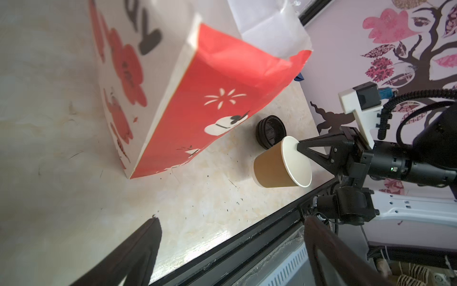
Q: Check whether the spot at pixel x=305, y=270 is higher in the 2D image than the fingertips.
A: No.
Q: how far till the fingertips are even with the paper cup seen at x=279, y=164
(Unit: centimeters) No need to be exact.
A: About 16 centimeters along the axis.
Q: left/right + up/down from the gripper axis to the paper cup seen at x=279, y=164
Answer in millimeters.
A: The gripper should go 86 millimeters right and 76 millimeters down.
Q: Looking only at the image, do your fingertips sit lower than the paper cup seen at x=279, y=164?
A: Yes.
